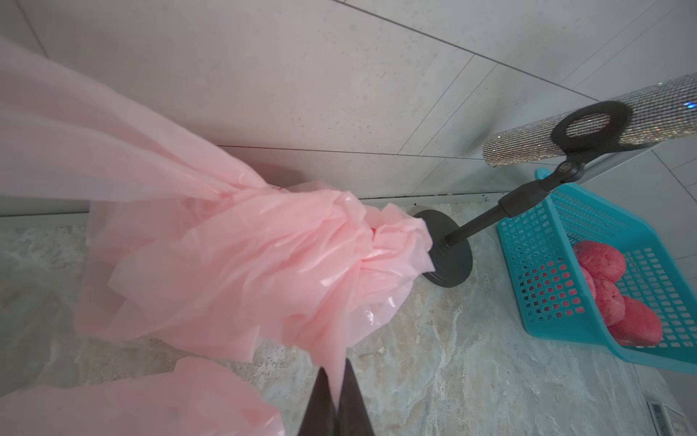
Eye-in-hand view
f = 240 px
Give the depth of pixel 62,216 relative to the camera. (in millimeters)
198 mm
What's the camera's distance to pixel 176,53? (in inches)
6.0 in
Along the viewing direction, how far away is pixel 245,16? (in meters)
0.144 m
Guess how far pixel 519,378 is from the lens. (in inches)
12.6 in
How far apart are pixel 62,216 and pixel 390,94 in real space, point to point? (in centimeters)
29.4 cm
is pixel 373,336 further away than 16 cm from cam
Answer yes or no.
Yes
